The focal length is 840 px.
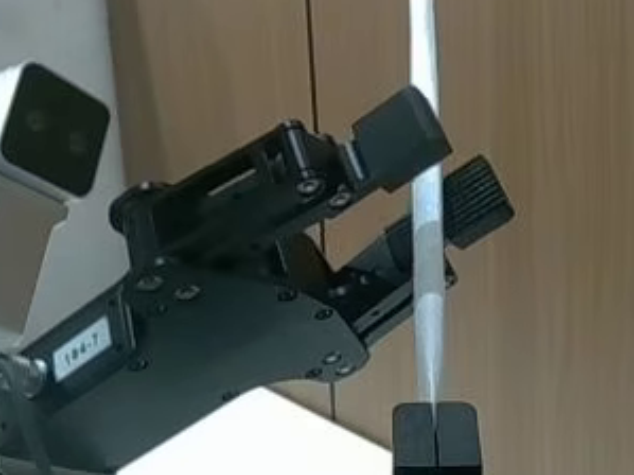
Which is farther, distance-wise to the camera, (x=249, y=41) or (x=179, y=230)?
(x=249, y=41)

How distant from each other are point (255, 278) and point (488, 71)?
34.1 centimetres

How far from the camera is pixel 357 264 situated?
0.24m

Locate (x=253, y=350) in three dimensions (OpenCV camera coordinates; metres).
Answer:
(-0.016, 0.030, 0.221)

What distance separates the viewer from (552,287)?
494 mm

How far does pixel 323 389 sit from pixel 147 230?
0.54 meters

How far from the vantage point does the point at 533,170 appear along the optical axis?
48.7 cm

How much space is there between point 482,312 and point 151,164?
18.76 inches

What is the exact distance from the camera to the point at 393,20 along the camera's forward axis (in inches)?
21.96

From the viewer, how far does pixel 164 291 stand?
7.73 inches

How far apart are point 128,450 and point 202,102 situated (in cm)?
57.8

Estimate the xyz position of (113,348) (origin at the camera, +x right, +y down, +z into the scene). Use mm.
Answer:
(-51, 28, 213)

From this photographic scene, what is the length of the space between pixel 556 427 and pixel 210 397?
342mm

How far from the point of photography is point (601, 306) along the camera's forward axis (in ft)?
1.53

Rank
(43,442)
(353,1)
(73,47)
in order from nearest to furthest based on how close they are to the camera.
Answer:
(43,442) → (353,1) → (73,47)

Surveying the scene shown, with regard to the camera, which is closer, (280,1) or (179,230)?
(179,230)

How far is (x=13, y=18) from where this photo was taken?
879mm

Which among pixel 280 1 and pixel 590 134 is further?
pixel 280 1

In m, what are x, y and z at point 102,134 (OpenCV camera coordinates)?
(-0.082, -0.040, 0.328)

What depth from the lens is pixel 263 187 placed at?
17.9cm

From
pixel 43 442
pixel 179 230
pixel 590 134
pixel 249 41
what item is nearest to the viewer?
pixel 179 230

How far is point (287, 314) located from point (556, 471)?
371 mm

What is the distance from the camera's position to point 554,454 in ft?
1.71
